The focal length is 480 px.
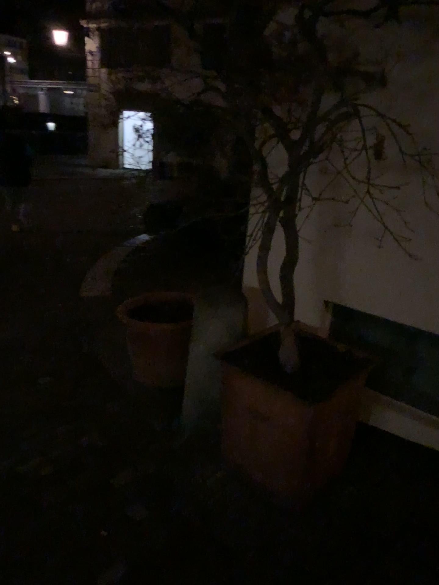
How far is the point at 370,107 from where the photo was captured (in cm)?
135

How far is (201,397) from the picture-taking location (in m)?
2.35

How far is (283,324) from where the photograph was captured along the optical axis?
188 centimetres

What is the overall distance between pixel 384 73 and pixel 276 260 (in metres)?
1.01

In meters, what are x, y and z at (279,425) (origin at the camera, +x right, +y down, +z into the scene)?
(0.23, 0.53, 1.82)

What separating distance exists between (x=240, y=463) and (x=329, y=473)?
0.38 m

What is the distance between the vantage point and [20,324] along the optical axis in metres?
3.88

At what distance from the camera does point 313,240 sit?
2305 mm

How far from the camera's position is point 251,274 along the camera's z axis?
8.46ft

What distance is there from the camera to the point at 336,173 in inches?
58.1

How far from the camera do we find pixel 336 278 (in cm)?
231

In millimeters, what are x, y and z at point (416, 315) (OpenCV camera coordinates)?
(844, 125, 2057)

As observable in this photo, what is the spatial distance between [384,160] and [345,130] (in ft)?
0.68

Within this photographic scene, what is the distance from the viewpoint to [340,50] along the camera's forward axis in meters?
1.80

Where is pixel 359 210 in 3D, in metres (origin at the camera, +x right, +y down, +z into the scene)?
(0.59, -0.32, 2.03)
